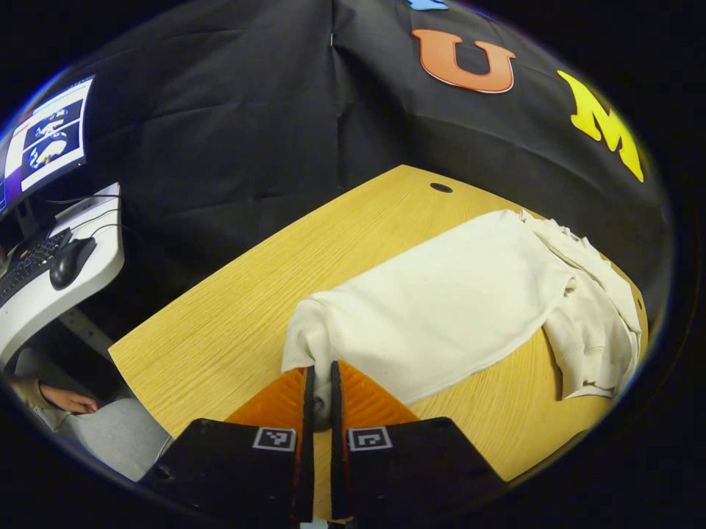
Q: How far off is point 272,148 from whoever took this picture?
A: Point 272,148 sits about 22.6 in away.
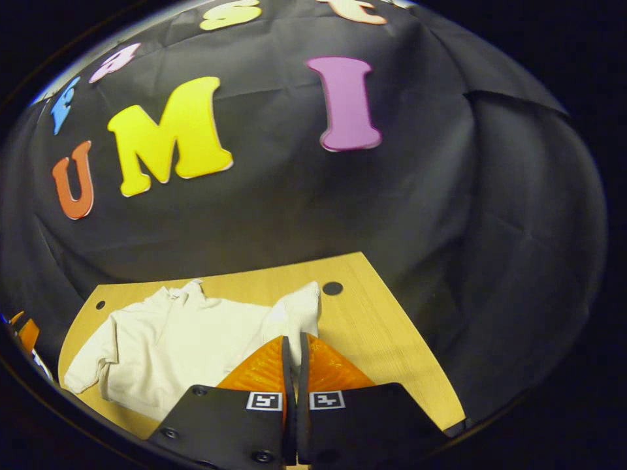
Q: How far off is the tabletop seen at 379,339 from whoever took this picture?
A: The tabletop seen at 379,339 sits about 15.1 in away.
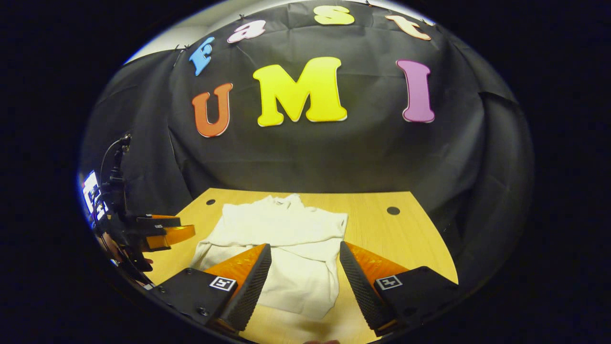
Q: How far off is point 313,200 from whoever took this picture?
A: Point 313,200 sits about 26.4 in away.
